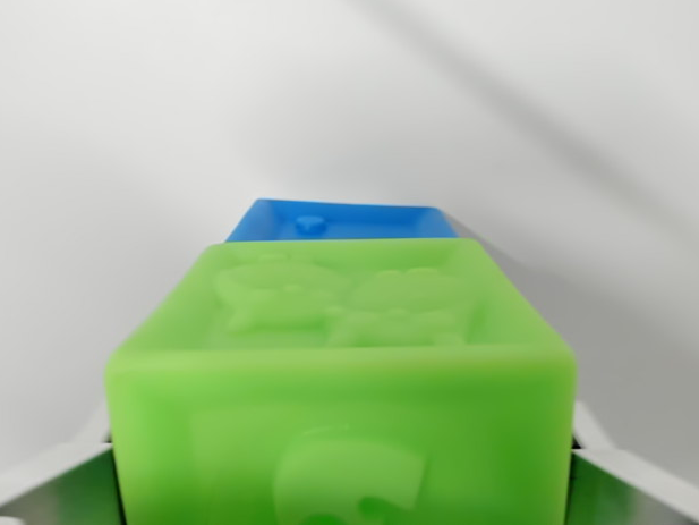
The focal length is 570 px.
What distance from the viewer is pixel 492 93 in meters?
0.153

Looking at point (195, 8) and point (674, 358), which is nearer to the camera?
point (195, 8)

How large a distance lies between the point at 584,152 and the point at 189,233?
0.112 m

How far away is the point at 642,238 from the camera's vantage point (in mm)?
163

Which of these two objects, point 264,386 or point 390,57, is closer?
point 264,386

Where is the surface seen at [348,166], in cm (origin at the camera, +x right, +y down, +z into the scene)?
(0.0, -2.7, 15.8)

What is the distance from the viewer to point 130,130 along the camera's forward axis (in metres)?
0.156

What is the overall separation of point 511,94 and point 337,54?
0.155ft

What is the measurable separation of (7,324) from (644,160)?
188 millimetres

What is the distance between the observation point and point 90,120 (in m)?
0.155

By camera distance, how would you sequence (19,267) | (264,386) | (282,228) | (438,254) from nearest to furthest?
(264,386) → (438,254) → (282,228) → (19,267)

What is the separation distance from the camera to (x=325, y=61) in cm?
15.1

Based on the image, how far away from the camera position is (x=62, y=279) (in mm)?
168

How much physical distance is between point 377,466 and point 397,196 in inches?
3.80

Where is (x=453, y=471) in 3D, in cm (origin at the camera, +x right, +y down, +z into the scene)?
(1.4, 2.8, 7.7)

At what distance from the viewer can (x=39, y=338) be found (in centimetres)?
17.3

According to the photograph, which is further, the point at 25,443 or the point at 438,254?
the point at 25,443

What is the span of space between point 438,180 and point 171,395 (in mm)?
106

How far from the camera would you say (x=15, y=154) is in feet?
0.519

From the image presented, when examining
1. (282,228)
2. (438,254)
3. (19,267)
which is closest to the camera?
(438,254)

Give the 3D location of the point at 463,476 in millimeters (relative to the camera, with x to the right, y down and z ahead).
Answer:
(15, 29, 78)

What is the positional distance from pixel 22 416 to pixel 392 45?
0.514ft

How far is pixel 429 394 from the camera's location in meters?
0.074
